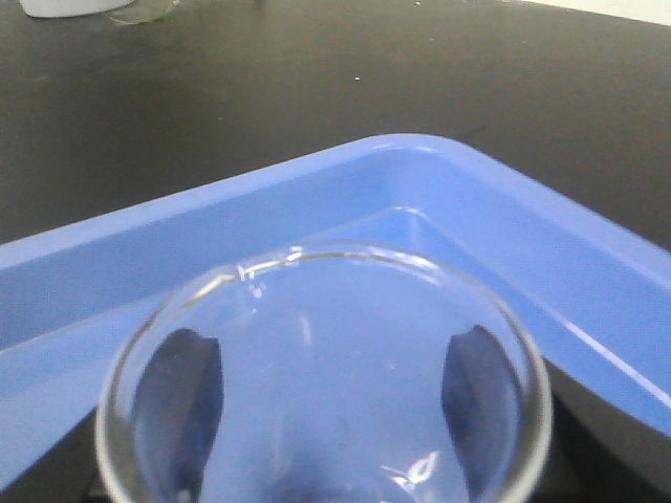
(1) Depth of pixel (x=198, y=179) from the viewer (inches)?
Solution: 11.6
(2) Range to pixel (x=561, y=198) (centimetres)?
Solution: 19.6
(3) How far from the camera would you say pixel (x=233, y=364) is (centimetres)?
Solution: 11.7
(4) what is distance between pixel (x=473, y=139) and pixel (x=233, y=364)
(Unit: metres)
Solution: 0.258
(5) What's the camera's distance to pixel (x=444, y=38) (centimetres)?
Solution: 53.5
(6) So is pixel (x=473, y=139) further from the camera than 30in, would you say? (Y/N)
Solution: N
